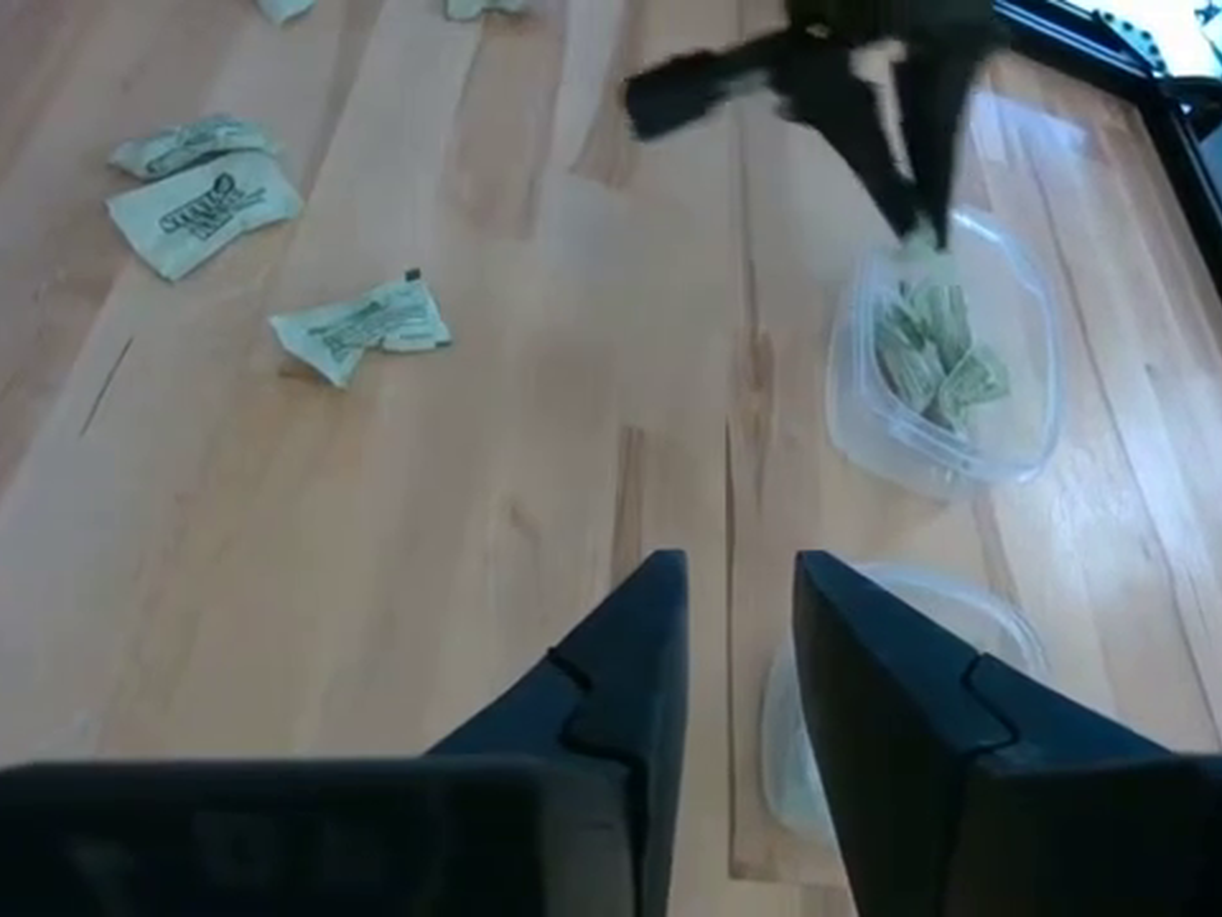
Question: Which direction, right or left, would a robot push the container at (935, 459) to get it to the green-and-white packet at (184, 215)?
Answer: left

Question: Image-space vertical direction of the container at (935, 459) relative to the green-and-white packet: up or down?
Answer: down

